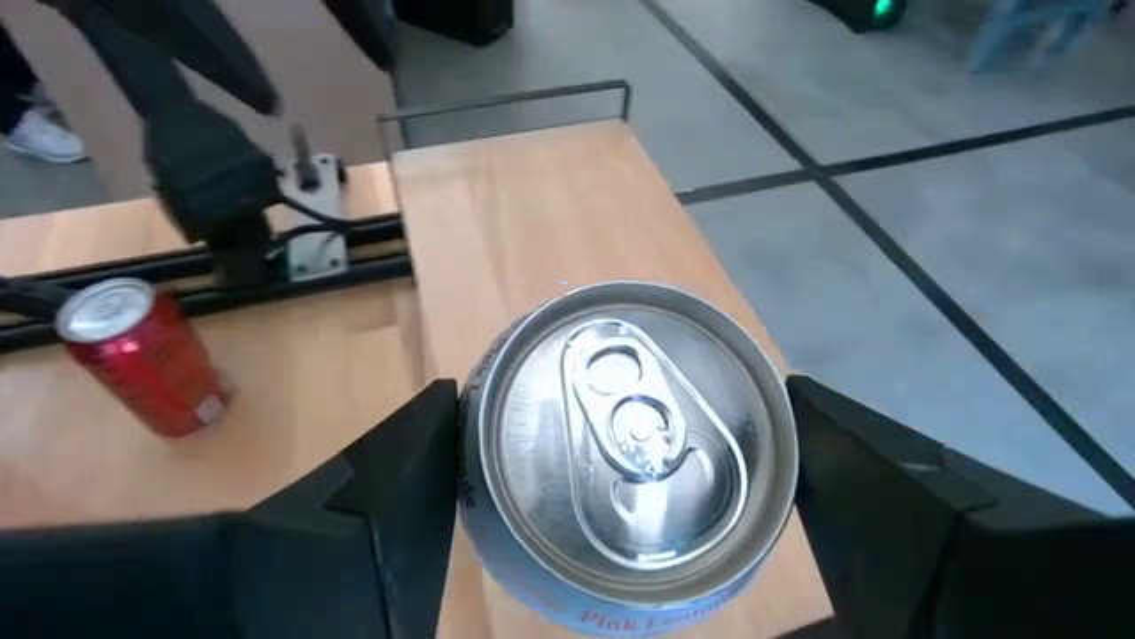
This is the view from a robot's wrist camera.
**Ignore everything else; how wide is the red can (centimetres)?**
approx. 6.5 cm

**The red can — how long is it (centimetres)?**
approx. 12.7 cm

**At what distance from the camera does the red can appear (centimetres)?**
approx. 36.5 cm

